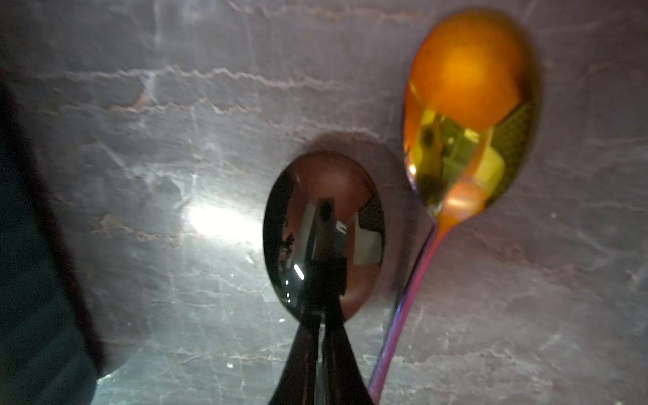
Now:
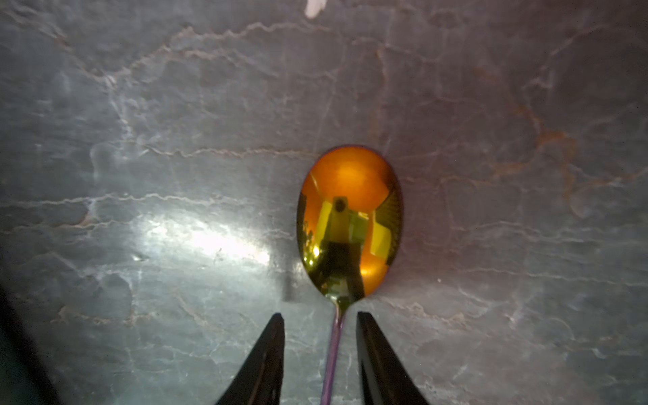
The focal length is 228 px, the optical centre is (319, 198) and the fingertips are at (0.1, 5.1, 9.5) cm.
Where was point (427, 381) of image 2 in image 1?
[508, 349]
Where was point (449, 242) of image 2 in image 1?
[578, 162]
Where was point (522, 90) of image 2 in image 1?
out of view
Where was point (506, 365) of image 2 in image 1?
[611, 339]
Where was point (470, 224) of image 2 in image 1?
[614, 137]
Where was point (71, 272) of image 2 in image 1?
[118, 170]
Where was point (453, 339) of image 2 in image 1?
[553, 297]
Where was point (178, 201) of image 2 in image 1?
[250, 81]
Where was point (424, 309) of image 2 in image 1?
[525, 253]
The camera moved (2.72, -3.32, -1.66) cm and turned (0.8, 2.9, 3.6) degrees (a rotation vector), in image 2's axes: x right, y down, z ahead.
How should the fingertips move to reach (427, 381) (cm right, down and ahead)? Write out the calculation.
In image 1: (508, 349)
Lens distortion: small
With the camera's turn undone = (508, 349) rotated by (-0.8, -2.9, -3.6) degrees = (500, 336)
Parallax in x = 500 − 427 = 73 px
Pixels from centre = 500 − 319 = 181 px
Depth = (focal length × move right − pixels from centre × move ahead) / parallax = (228 × 2.72 − 181 × (-1.66)) / 73 = (620.16 − (-300.46)) / 73 = 920.62 / 73 = 12.6 cm
Right of the camera ≈ 6.0 cm
Down from the camera ≈ 9.5 cm
From the fingertips = (right, down, depth) − fingertips = (6.0, 9.5, 12.6) − (0.1, 5.1, 9.5) = (5.9, 4.4, 3.1) cm
Between the fingers? no
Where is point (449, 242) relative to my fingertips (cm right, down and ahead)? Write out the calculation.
In image 1: (578, 162)
Lens distortion: small
With the camera's turn undone = (578, 162) rotated by (-0.8, -2.9, -3.6) degrees = (550, 152)
Parallax in x = 550 − 449 = 101 px
Pixels from centre = 550 − 319 = 231 px
Depth = (focal length × move right − pixels from centre × move ahead) / parallax = (228 × 2.72 − 231 × (-1.66)) / 101 = (620.16 − (-383.46)) / 101 = 1003.62 / 101 = 9.9 cm
Right of the camera = (x − centre x) × depth / focal length = (449 − 319) × 9.9 / 228 = 5.6 cm
Down from the camera = (y − centre y) × depth / focal length = (242 − 198) × 9.9 / 228 = 1.9 cm
From the fingertips = (right, down, depth) − fingertips = (5.6, 1.9, 9.9) − (0.1, 5.1, 9.5) = (5.5, -3.2, 0.4) cm
Between the fingers? no
